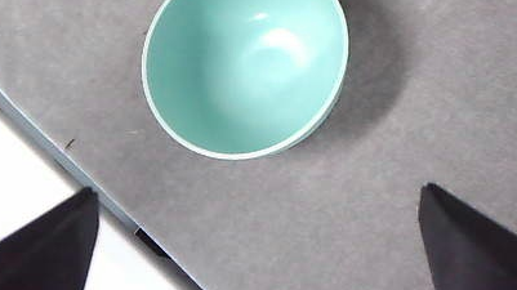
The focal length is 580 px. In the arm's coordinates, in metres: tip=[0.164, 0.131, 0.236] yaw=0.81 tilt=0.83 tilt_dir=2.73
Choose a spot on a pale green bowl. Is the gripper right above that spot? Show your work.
Pale green bowl: at (246, 48)
Going straight down, the gripper lands at: (395, 269)
Error right in the image ≈ -0.082 m
Error up in the image ≈ 0.135 m
Image right, in the arm's axes = (cos(yaw), sin(yaw)) = (cos(0.81), sin(0.81)) = (0.689, 0.724)
Image up, in the arm's axes = (-sin(yaw), cos(yaw)) = (-0.724, 0.689)
Move = error right × image right + error up × image up = -0.082 × (0.689, 0.724) + 0.135 × (-0.724, 0.689) = (-0.154, 0.034) m
Goal = tip + move = (0.164, 0.131) + (-0.154, 0.034) = (0.010, 0.165) m
Distance to move = √((-0.154)² + 0.034²) = 0.158 m
Lined up (within 0.02 m)? 0.158 ≥ 0.02, so no
